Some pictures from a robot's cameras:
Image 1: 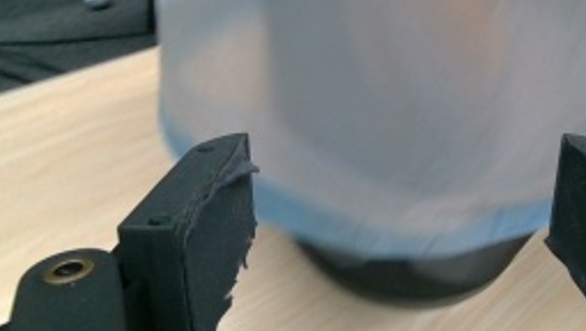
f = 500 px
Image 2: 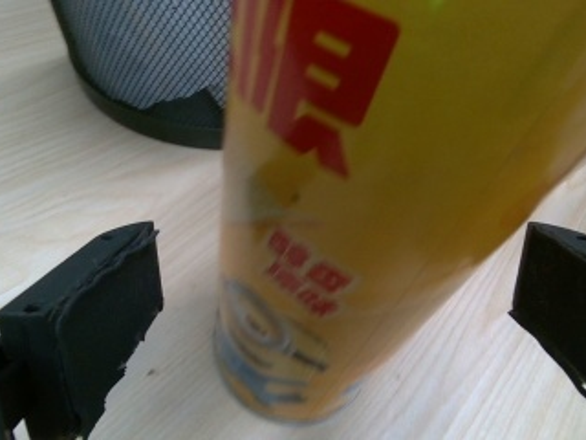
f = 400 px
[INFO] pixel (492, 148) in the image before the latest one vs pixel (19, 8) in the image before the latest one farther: pixel (19, 8) in the image before the latest one
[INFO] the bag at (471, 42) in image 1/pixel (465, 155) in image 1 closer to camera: the bag at (471, 42) in image 1
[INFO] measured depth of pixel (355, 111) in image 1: 18.4 centimeters
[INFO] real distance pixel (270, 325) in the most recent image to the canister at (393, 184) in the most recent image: 5.8 centimeters
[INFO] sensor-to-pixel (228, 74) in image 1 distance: 20.0 centimeters
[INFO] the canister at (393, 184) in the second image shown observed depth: 6.7 centimeters
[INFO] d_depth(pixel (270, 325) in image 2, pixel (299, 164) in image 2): 3.7 centimeters
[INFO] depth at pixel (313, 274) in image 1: 35.6 centimeters
